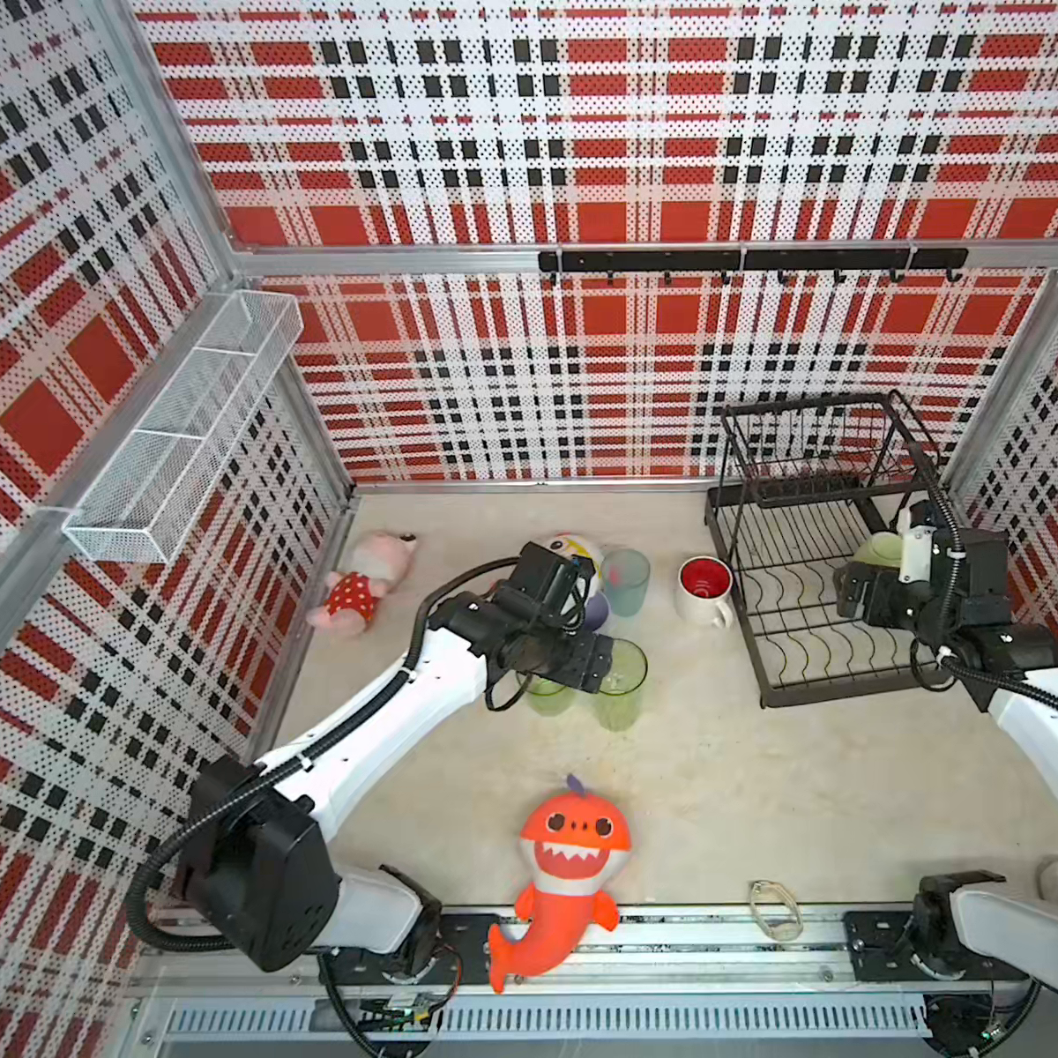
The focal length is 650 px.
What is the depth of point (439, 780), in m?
0.887
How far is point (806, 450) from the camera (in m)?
1.243
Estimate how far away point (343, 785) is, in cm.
44.0
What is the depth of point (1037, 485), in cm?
104.1
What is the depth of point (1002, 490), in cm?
113.9
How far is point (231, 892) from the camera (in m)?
0.428
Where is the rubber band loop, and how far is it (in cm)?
(782, 932), 74.1 cm
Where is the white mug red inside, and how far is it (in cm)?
(704, 583), 106.4 cm
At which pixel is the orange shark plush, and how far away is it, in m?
(571, 844), 0.766 m
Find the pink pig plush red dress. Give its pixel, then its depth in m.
(354, 592), 1.005 m
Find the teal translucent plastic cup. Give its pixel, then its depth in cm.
(625, 575), 103.4 cm
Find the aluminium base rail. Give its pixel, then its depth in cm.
(662, 976), 73.6 cm
